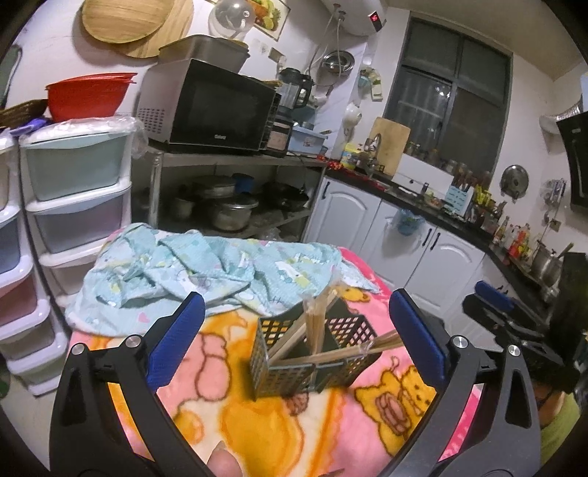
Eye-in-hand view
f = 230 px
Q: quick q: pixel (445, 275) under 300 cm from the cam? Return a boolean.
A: true
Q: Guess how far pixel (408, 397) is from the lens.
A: About 30.7 cm from the camera.
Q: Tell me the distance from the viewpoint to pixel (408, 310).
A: 9.0 cm, roughly.
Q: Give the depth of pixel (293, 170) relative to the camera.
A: Roughly 159.9 cm.
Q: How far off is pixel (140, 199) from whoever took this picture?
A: The depth is 74.9 cm.
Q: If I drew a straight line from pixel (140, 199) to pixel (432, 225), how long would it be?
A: ~155.5 cm
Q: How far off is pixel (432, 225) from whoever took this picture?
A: 122.6 cm, roughly.
